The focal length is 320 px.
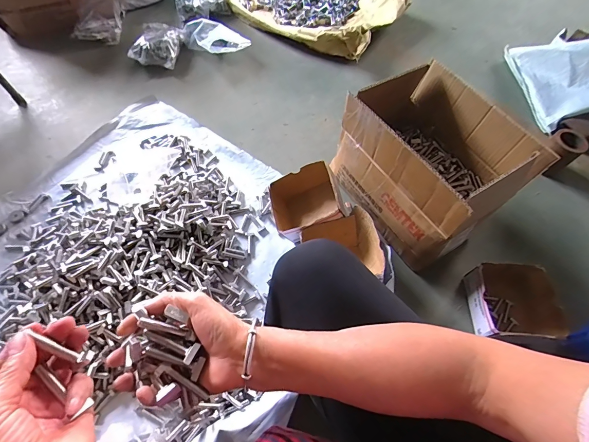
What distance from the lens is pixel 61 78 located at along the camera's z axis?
3.319ft

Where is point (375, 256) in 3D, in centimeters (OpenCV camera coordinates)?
(16.7, 7.3, 66.3)

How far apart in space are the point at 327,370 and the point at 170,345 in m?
0.142

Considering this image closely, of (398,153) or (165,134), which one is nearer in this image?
(398,153)

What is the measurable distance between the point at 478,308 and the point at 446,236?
0.196m

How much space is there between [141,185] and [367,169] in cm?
53.4

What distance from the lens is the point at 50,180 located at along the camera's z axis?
2.685 feet

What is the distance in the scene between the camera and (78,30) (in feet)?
3.555

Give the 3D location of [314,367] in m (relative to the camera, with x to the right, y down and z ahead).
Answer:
(0.018, 0.131, 0.289)

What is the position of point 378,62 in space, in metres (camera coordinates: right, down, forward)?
(0.278, -0.522, 1.068)

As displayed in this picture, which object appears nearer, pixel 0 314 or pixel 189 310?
pixel 189 310

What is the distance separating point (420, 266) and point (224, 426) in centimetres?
50.6

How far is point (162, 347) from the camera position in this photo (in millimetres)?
290

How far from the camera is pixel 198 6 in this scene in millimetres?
1076

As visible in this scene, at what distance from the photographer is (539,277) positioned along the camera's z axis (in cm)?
67.9

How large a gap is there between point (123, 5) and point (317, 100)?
32.43 inches

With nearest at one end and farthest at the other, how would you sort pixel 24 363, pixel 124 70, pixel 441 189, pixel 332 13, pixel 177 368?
1. pixel 24 363
2. pixel 177 368
3. pixel 441 189
4. pixel 124 70
5. pixel 332 13

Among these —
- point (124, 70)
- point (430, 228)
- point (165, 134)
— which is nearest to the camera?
point (430, 228)

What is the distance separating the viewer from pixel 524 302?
68.5 cm

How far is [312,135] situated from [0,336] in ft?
2.793

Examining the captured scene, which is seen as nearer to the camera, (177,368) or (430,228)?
(177,368)

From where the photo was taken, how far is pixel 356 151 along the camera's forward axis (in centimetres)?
72.7

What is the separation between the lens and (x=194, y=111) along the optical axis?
995 mm
